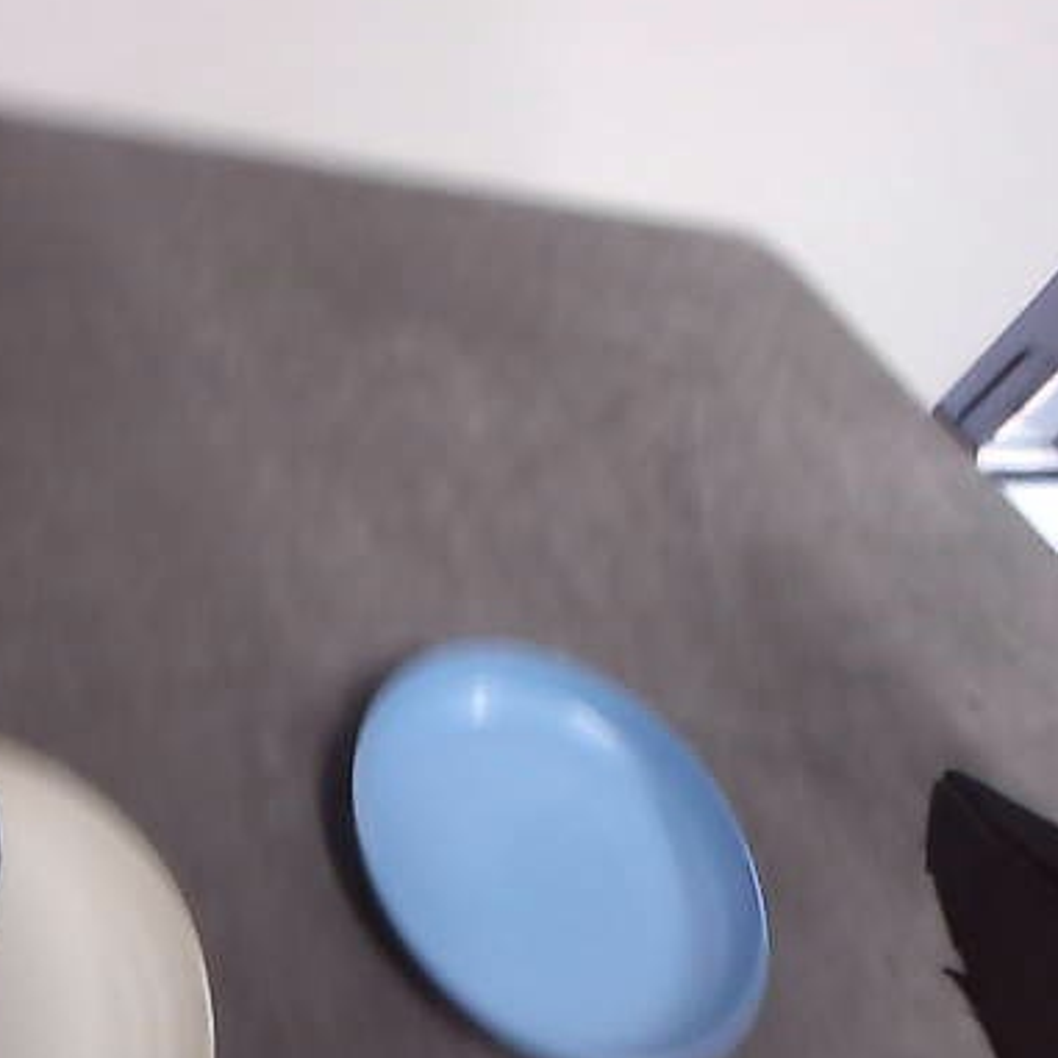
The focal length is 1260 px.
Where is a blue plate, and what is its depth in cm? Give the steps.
Location: (553, 851)
Edge pixels: (383, 685), (738, 1041)
Size in the image = √((738 - 383)² + (1041 - 685)²) = 503 px
True size ≈ 20.1 cm
Depth = focal length × true size / size in the image = 1260 × 20.1 / 503 = 50.3 cm
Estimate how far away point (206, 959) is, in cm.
44.2
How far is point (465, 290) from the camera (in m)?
0.873
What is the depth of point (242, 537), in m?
0.596
